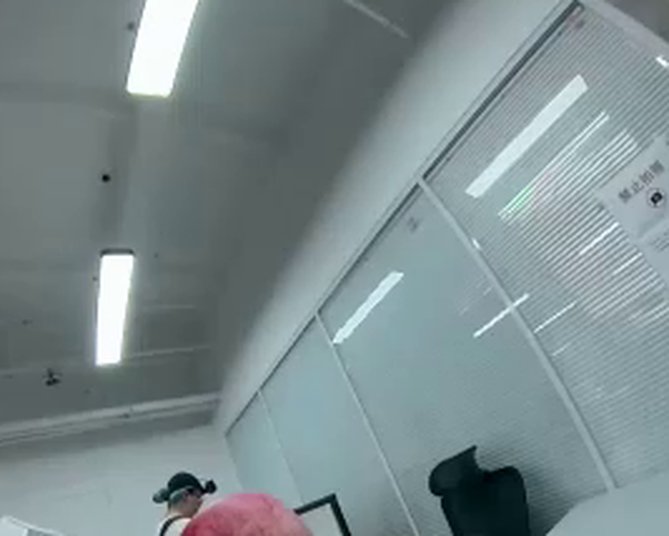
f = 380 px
Input: Checking: how far is the spot at pixel (226, 311) from my camera right now? Reply in plain English.
Output: About 3.97 m.
Input: What's the distance to the spot at pixel (159, 394) from the camera position? Reply in plain English.
Output: Looks like 4.45 m.
Input: How far does the camera sit from the spot at pixel (161, 194)? Reply in plain English.
Output: Approximately 3.08 m.
